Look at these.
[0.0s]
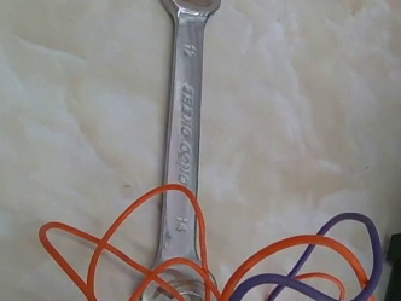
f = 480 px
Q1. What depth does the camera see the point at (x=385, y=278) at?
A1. 22.1 centimeters

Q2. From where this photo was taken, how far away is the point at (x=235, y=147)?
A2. 19.6 centimeters

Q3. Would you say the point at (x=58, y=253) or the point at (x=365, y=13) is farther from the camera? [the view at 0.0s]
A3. The point at (x=365, y=13)

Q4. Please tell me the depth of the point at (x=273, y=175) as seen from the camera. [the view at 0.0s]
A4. 20.3 centimeters

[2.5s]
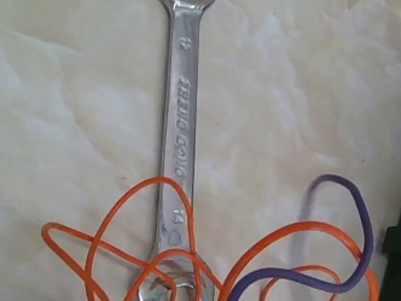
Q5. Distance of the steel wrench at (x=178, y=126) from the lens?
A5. 18.2 centimeters

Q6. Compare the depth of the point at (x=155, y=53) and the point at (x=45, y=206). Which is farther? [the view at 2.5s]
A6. The point at (x=155, y=53)

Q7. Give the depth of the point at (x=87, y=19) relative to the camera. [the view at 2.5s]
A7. 17.8 centimeters

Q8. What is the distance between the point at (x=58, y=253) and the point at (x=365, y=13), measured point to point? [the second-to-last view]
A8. 20.8 centimeters

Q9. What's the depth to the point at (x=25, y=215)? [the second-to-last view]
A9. 14.9 centimeters

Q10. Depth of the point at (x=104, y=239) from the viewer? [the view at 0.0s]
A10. 15.9 centimeters

